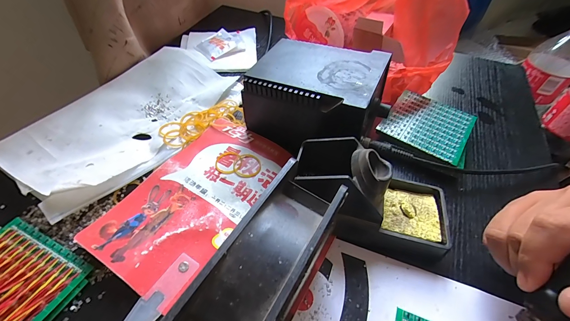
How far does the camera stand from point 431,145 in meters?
0.32

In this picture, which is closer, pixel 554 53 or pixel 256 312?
pixel 256 312

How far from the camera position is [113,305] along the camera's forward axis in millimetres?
223

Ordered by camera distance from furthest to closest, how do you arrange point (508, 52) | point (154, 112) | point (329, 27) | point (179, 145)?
point (508, 52), point (329, 27), point (154, 112), point (179, 145)

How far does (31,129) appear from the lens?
33.3 cm

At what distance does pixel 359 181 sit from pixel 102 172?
9.91 inches

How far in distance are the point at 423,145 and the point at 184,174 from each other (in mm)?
274

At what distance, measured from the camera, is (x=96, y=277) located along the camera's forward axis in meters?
0.24

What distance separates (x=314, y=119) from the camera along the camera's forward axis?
28.9 centimetres

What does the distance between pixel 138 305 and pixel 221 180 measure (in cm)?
13.2

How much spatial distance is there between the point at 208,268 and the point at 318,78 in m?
0.22

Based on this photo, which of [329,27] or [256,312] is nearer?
[256,312]

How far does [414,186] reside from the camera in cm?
28.6

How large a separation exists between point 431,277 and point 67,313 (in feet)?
1.01

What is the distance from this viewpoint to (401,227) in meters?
0.26

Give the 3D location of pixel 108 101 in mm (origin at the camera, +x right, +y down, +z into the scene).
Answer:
(-241, -81, 372)

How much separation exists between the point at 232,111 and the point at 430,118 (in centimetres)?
25.7

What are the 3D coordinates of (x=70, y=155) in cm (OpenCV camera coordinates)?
(-23.7, -0.5, 30.1)

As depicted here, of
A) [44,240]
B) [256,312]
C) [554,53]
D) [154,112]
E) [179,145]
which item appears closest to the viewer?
[256,312]

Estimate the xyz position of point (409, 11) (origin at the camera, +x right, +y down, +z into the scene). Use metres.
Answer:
(0.194, -0.232, 0.426)

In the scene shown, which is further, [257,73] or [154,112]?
[154,112]

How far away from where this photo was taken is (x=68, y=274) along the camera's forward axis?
229 millimetres

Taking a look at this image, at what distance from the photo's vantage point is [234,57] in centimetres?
45.2
